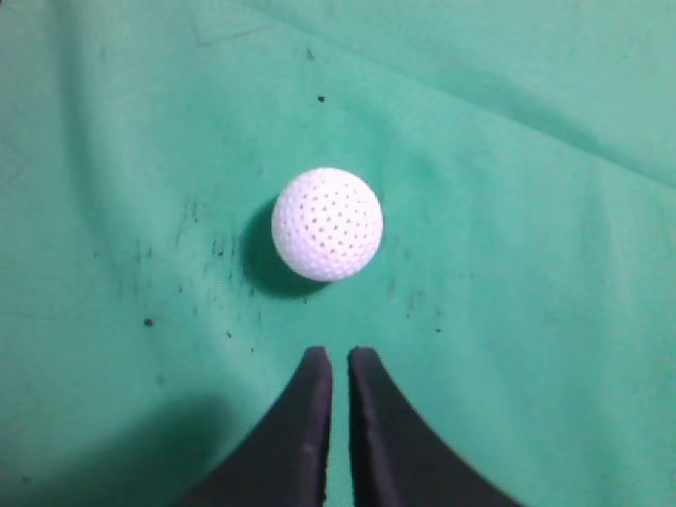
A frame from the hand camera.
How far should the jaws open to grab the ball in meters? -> about 0.040 m
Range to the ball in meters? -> about 0.175 m
